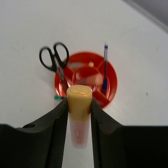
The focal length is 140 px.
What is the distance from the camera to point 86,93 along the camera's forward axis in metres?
0.125

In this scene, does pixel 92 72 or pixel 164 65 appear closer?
pixel 92 72

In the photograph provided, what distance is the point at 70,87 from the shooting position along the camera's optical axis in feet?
0.429

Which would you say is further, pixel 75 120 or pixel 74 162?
pixel 74 162

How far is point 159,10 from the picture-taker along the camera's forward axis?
0.452 meters

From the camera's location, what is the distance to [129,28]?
1.505 feet

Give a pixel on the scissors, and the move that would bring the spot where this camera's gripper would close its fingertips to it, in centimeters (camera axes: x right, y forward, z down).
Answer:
(54, 58), offset (-6.0, 15.6, -7.6)

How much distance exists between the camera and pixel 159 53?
44.4 centimetres

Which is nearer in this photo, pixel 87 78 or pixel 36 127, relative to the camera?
pixel 36 127

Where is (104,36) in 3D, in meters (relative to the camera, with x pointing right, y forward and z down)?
(0.067, 0.449, -0.156)

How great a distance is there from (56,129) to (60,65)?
0.245 m

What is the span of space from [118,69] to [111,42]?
95 millimetres

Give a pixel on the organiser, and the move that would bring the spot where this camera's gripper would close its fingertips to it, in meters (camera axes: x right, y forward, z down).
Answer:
(112, 81), offset (0.074, 0.182, -0.025)

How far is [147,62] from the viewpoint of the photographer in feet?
1.431

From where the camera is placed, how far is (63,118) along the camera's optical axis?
0.108 metres

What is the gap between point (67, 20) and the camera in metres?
0.456

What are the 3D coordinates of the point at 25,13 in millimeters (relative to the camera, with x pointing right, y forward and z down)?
(-193, 456, -235)

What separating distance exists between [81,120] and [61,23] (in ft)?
1.307

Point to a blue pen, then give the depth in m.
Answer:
(105, 66), 0.329 m

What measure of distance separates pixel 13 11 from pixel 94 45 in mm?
293

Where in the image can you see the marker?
[78, 94]
